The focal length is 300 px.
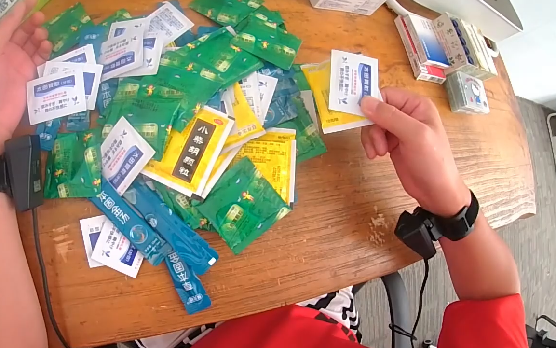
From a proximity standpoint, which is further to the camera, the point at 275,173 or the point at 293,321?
the point at 293,321

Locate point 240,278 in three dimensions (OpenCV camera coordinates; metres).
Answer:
(-0.037, 0.107, 0.289)

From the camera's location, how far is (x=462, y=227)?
276 millimetres

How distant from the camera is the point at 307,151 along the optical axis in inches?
12.08

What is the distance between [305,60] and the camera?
0.36m

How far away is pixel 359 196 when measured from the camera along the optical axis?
35.2 centimetres

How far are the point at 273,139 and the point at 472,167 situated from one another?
0.40 metres

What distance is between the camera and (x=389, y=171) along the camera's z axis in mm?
373

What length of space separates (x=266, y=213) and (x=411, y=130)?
0.16 meters

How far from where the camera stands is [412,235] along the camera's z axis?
28.9cm

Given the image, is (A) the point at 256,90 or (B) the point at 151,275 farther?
(A) the point at 256,90

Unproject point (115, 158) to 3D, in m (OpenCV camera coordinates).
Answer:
(-0.150, -0.018, 0.246)

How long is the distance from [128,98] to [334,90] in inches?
7.66

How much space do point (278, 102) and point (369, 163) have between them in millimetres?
145

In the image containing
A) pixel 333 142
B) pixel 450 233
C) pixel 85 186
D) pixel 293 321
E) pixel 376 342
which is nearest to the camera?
pixel 85 186

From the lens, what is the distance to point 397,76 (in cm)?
41.6

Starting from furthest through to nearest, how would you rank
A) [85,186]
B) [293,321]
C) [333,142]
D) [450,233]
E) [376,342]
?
[376,342] → [293,321] → [333,142] → [450,233] → [85,186]

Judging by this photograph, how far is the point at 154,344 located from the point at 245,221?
340 mm

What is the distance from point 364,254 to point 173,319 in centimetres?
23.4

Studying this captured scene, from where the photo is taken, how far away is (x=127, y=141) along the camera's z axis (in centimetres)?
24.3

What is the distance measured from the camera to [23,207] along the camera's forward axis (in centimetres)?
19.2

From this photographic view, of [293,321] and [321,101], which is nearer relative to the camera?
[321,101]

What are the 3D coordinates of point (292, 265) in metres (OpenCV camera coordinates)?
(0.018, 0.099, 0.312)
